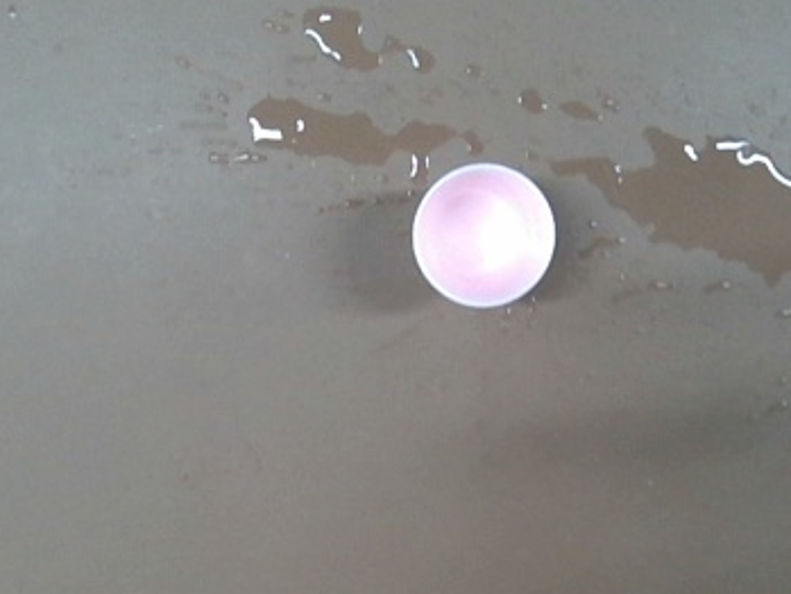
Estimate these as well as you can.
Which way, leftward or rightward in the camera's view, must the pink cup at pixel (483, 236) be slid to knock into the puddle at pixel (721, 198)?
rightward

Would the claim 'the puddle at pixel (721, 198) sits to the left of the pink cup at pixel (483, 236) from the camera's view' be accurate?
no

